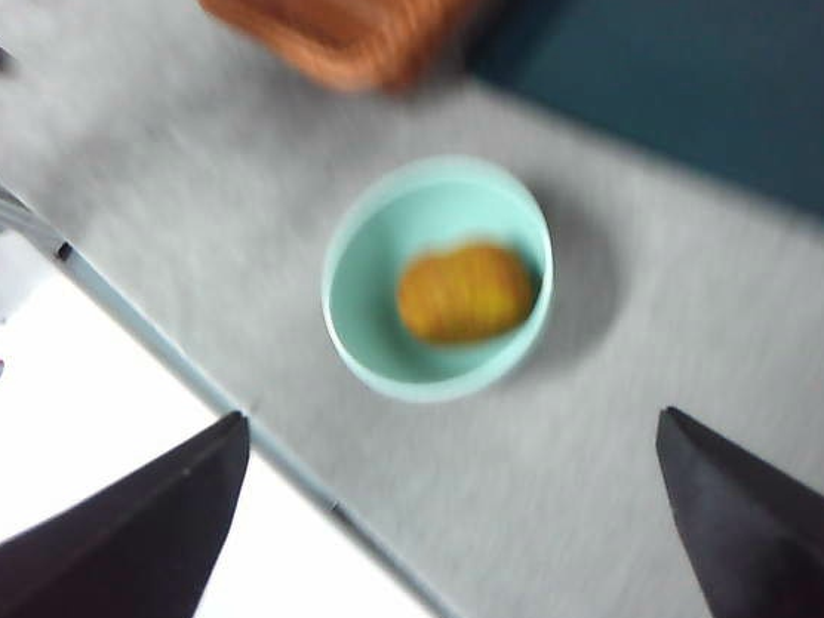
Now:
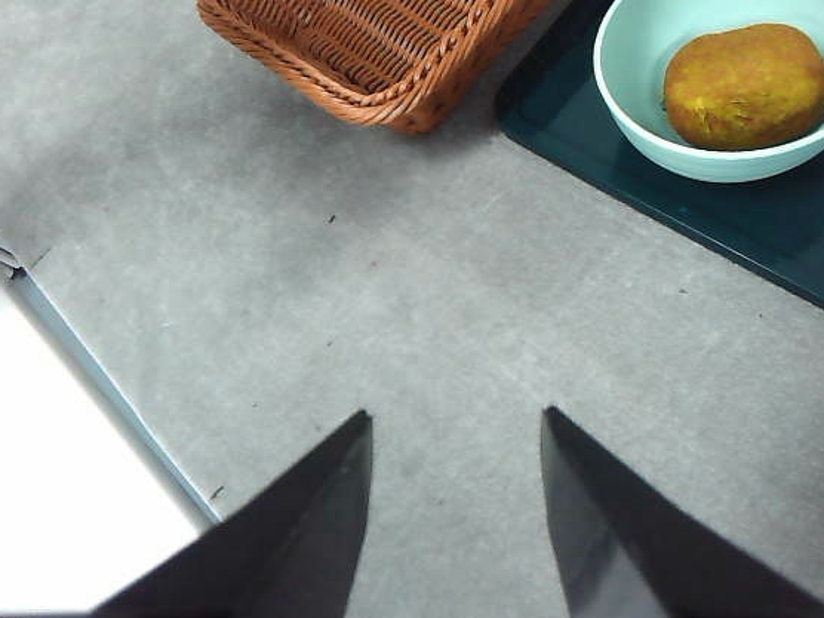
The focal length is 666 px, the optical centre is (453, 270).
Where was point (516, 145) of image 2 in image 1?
[485, 89]
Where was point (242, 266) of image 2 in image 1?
[256, 218]
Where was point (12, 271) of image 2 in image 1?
[58, 247]
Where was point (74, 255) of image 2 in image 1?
[111, 225]
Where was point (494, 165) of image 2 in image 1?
[466, 108]
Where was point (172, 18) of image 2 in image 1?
[174, 9]
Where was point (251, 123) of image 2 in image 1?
[252, 95]
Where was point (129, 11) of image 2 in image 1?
[135, 6]
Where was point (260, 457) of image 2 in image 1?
[286, 374]
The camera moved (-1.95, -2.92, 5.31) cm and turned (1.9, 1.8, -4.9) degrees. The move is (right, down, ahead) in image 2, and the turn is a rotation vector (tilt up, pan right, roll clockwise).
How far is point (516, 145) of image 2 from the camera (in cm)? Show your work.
In image 1: (485, 89)
Lens distortion: small
Without the rotation = (485, 89) rotated by (-1.9, -1.8, 4.9) degrees = (478, 115)
Disparity in x = 478 − 516 = -38 px
Pixels from centre = 478 − 453 = 25 px
Depth = (focal length × move right − pixels from centre × move ahead) ÷ disparity = (666 × (-1.95) − 25 × 5.31) ÷ (-38) = (-1298.7 − 132.75) ÷ (-38) = -1431.45 ÷ (-38) = 37.7 cm
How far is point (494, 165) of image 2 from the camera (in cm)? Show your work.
In image 1: (466, 108)
Lens distortion: small
Without the rotation = (466, 108) rotated by (-1.9, -1.8, 4.9) degrees = (458, 132)
Disparity in x = 458 − 494 = -36 px
Pixels from centre = 458 − 453 = 5 px
Depth = (focal length × move right − pixels from centre × move ahead) ÷ disparity = (666 × (-1.95) − 5 × 5.31) ÷ (-36) = (-1298.7 − 26.55) ÷ (-36) = -1325.25 ÷ (-36) = 36.8 cm
